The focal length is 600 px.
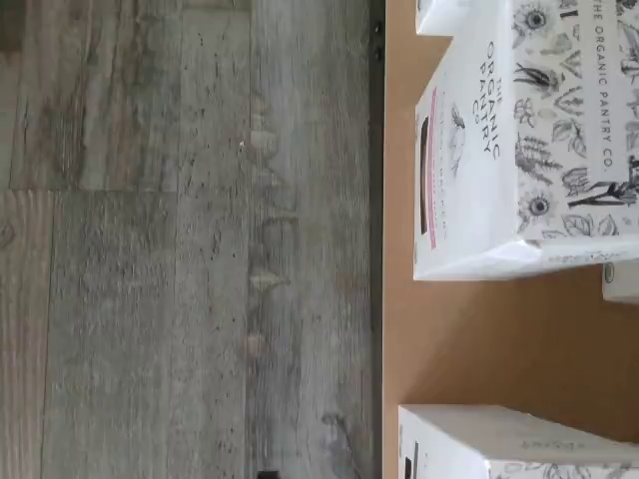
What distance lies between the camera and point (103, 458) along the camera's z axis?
1.443 ft

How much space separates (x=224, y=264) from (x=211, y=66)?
155 mm

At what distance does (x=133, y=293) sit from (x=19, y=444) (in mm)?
133

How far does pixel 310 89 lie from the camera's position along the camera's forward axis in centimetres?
47.0

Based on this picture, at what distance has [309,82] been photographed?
18.53 inches

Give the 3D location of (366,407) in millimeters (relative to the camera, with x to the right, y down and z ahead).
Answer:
(29, 119, 454)

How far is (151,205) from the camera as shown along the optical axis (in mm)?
460

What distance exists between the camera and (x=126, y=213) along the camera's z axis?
459 millimetres

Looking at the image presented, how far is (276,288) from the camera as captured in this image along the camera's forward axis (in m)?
0.46

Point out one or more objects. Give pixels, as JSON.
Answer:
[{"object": "light wooden bottom shelf", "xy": [479, 340]}]

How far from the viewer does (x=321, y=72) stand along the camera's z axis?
0.47m

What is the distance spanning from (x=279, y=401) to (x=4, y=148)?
0.28 m

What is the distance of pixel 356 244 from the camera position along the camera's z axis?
462mm

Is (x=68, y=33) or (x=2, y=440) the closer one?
(x=2, y=440)

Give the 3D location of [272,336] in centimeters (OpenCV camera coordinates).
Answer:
(-4.3, 6.6, 45.6)

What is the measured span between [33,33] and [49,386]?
0.887 ft
